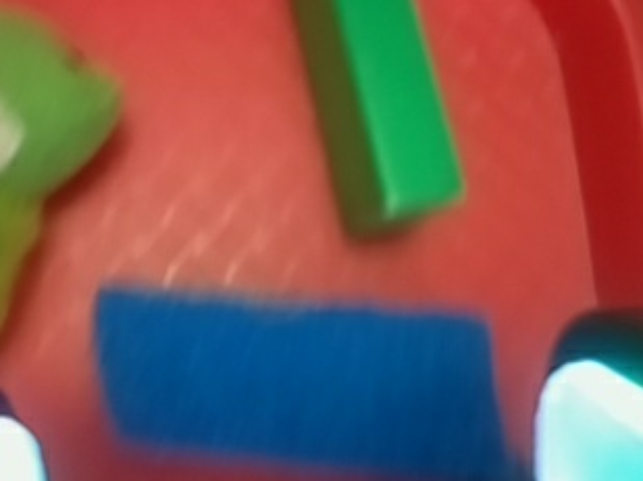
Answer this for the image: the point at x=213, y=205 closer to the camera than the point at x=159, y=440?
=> Nope.
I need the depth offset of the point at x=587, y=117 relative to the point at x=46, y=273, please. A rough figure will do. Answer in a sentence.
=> The point at x=587, y=117 sits 25 mm further back.
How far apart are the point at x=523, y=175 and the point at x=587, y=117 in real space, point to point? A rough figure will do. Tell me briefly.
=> Somewhere around 20 mm.
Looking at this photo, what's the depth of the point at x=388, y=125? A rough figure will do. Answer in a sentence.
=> The camera is 112 mm from the point at x=388, y=125.
